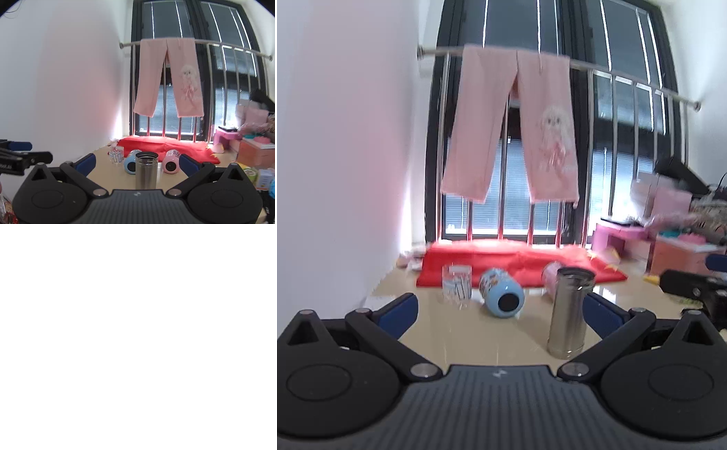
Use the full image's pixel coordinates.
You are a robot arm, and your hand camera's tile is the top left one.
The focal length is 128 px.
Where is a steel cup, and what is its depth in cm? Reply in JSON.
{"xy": [146, 170], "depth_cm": 32.2}
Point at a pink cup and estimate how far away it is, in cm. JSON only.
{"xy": [171, 163], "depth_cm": 49.2}
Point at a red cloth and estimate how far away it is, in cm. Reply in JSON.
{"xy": [165, 146], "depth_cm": 78.7}
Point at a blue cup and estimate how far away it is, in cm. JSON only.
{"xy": [131, 162], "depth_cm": 49.1}
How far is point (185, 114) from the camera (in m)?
0.88
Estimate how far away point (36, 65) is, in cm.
33.7
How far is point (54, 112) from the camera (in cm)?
47.1
